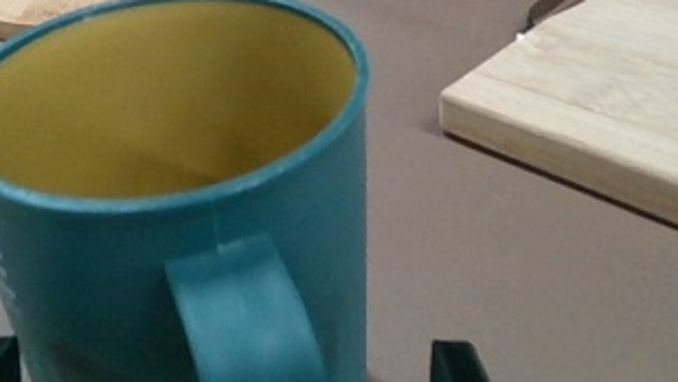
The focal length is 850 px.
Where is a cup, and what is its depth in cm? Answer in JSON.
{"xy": [161, 156], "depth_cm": 20.8}
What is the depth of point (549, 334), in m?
0.225
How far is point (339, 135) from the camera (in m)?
0.143
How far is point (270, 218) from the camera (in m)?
0.138
